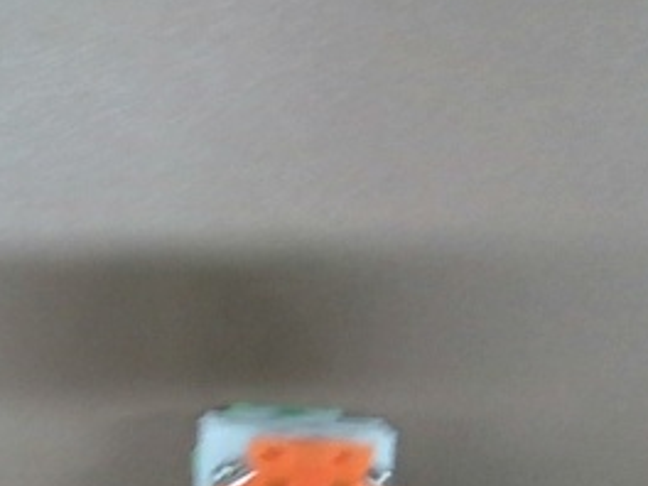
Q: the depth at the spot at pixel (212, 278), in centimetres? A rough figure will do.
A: From the viewpoint of this photo, the spot at pixel (212, 278) is 20 centimetres away.
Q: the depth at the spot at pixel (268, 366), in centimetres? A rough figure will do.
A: From the viewpoint of this photo, the spot at pixel (268, 366) is 20 centimetres away.
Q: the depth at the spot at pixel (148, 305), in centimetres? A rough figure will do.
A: From the viewpoint of this photo, the spot at pixel (148, 305) is 20 centimetres away.
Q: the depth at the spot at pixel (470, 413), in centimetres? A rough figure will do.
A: From the viewpoint of this photo, the spot at pixel (470, 413) is 21 centimetres away.
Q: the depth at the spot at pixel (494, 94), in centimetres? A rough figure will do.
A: From the viewpoint of this photo, the spot at pixel (494, 94) is 21 centimetres away.
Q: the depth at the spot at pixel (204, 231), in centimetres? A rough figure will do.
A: From the viewpoint of this photo, the spot at pixel (204, 231) is 20 centimetres away.
